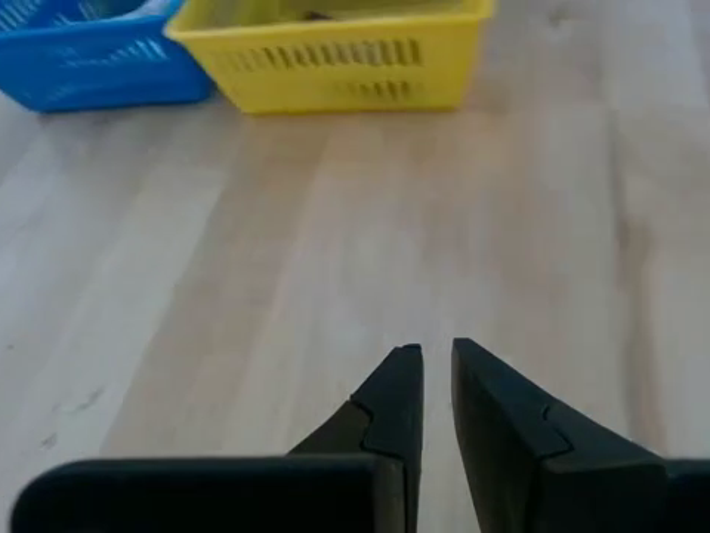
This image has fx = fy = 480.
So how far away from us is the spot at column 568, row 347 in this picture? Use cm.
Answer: 17.0 cm
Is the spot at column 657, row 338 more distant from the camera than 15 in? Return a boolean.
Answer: false
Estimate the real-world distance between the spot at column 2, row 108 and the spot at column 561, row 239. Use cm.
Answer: 36.4 cm
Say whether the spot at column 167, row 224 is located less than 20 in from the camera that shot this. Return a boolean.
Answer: true
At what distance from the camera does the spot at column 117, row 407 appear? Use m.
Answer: 0.195 m
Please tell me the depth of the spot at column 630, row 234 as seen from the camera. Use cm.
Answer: 18.9 cm
